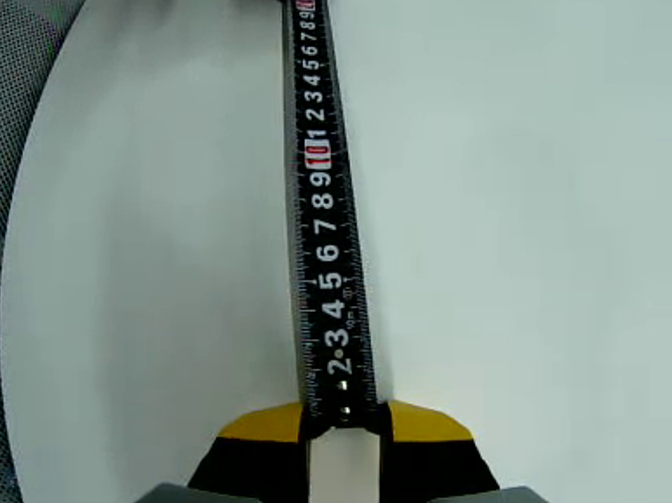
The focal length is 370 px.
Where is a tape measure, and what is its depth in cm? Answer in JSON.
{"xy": [329, 291], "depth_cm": 11.6}
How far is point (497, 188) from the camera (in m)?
0.14
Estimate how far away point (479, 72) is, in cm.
16.2
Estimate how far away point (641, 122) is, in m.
0.15
